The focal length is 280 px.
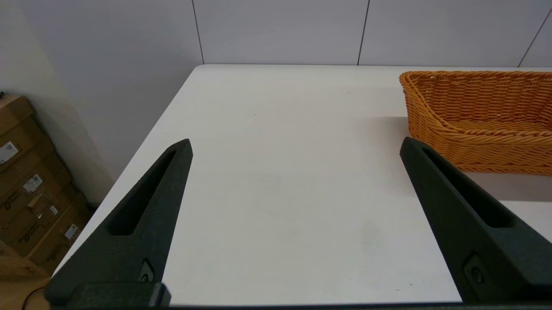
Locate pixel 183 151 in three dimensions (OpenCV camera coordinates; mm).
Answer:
(-38, -3, 109)

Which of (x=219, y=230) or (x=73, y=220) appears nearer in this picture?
(x=219, y=230)

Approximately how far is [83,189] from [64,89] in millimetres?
494

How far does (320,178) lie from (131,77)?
59.0cm

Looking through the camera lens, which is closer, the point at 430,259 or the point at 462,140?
the point at 430,259

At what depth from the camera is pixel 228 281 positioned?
10.90 inches

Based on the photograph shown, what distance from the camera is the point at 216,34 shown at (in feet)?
2.08

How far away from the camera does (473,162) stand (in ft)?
1.23

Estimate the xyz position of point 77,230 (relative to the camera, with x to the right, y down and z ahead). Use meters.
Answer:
(-0.811, 0.289, 1.101)

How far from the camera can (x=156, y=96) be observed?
744mm

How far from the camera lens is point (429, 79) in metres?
0.46

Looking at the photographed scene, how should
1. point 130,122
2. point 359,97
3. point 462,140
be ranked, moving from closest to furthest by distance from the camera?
point 462,140 < point 359,97 < point 130,122

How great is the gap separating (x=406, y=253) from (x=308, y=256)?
0.358 ft

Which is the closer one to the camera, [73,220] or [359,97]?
[359,97]

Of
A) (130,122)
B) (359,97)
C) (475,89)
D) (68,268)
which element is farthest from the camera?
(130,122)

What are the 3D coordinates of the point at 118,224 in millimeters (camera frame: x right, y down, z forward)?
(-45, 18, 78)

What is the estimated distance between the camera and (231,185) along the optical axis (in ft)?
1.23

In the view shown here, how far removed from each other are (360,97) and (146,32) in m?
0.50

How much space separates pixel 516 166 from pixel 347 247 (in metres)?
0.27

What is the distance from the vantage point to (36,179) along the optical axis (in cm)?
89.0

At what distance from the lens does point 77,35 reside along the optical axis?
63.8 cm

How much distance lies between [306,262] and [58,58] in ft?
2.56

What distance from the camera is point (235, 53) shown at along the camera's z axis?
0.66 meters
